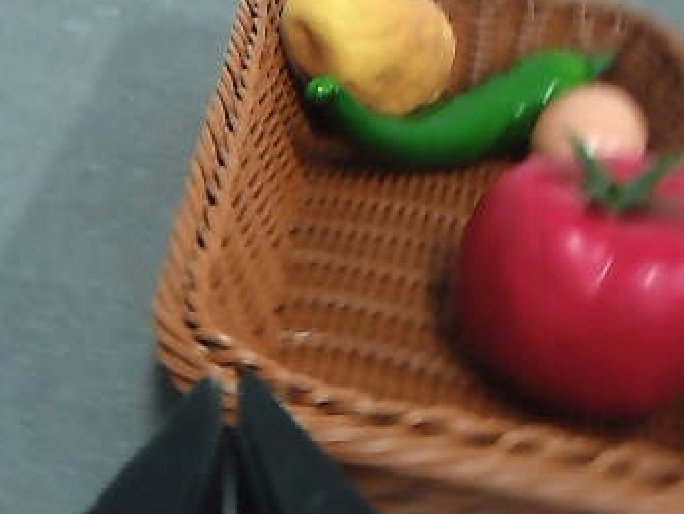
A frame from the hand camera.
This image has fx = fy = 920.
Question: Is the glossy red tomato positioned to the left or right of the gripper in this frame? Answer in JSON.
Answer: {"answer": "right"}

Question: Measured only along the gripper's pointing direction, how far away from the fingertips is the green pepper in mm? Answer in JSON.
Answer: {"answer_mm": 263}

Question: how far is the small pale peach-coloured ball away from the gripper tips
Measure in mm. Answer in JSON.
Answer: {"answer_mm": 288}

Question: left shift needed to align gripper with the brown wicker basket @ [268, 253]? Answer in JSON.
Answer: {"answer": false}

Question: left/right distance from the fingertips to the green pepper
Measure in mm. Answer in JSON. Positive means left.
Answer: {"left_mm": -98}

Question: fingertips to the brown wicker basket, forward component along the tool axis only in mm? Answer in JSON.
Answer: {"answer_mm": 173}

